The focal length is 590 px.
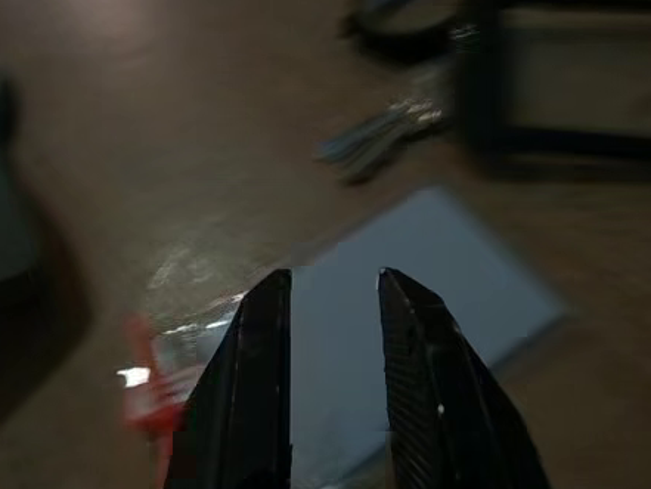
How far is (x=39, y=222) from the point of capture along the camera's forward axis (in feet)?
0.688

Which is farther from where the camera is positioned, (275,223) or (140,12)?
(140,12)

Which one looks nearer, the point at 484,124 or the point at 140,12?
the point at 484,124

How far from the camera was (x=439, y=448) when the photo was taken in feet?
0.239

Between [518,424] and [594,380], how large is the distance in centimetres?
8.7

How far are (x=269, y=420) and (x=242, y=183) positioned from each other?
0.140 m

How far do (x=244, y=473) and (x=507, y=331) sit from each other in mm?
111

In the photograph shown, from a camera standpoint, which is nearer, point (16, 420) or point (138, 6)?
point (16, 420)

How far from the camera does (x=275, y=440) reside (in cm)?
7.1

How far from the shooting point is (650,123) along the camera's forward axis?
0.189 metres

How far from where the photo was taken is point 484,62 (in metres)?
0.202

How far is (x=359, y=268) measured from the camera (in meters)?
0.180

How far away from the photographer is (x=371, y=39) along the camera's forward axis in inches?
8.63

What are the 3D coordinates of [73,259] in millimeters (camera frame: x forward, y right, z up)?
(199, -86, -5)

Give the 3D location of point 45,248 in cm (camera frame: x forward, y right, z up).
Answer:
(20.3, -9.7, -0.2)

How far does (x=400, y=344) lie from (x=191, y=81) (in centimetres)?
17.2

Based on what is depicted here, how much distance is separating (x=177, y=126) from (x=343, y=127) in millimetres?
64

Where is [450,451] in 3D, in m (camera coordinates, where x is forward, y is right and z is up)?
(0.072, 0.015, -0.024)

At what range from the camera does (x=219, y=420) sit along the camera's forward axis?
0.239ft

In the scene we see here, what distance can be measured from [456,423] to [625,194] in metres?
0.132

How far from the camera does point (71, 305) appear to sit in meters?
0.189
